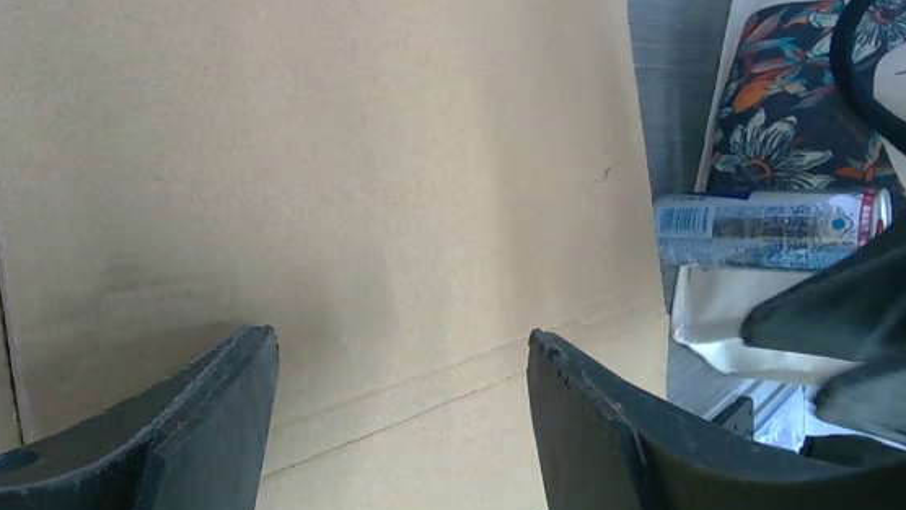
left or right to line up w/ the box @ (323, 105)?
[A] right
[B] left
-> B
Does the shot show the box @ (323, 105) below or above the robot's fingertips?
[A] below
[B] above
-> B
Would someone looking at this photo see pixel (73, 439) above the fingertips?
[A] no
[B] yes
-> A
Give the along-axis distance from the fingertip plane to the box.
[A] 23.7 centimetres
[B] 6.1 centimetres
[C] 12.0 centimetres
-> B
